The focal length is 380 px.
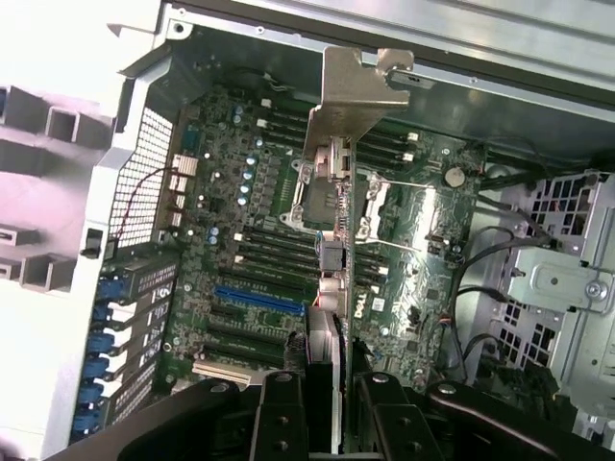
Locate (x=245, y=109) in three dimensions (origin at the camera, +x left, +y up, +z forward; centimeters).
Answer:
(6.2, 12.8, 38.2)

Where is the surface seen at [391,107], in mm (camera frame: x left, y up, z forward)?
(-24, 37, 108)

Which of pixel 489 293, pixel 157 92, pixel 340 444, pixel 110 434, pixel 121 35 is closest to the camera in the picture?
pixel 110 434

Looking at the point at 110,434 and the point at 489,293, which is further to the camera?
the point at 489,293

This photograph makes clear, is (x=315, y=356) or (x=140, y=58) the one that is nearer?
(x=315, y=356)

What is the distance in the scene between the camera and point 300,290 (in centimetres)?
39.0

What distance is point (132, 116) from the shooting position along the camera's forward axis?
251mm

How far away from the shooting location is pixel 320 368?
12.3cm

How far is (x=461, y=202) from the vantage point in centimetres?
38.8

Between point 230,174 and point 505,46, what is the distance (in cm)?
31.6

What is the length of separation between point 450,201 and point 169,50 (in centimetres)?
28.9

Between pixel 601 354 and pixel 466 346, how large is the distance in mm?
121

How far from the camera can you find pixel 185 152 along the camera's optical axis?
1.230ft

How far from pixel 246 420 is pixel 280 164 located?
1.025 feet

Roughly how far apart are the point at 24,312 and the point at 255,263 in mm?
268

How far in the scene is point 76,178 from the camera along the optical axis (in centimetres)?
40.2

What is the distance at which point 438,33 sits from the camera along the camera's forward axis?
1.283ft

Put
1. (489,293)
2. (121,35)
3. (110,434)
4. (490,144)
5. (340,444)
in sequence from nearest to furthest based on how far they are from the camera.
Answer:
(110,434)
(340,444)
(121,35)
(490,144)
(489,293)

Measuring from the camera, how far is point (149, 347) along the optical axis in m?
0.36

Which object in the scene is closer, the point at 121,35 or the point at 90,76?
the point at 121,35

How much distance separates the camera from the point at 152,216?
344mm

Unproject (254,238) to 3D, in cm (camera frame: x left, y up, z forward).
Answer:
(5.3, -0.4, 38.6)

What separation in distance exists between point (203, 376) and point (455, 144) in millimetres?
356
